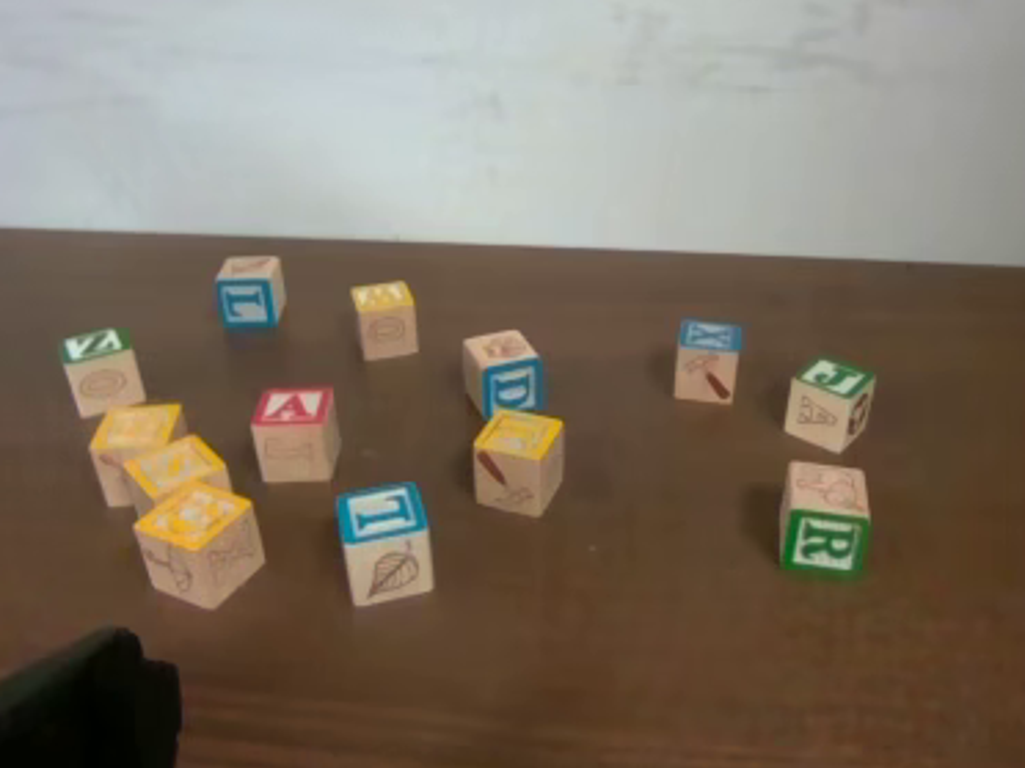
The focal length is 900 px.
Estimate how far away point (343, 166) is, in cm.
60.5
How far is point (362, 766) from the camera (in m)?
0.27
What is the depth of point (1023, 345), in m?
0.52
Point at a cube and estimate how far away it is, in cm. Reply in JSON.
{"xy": [197, 535], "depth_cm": 31.8}
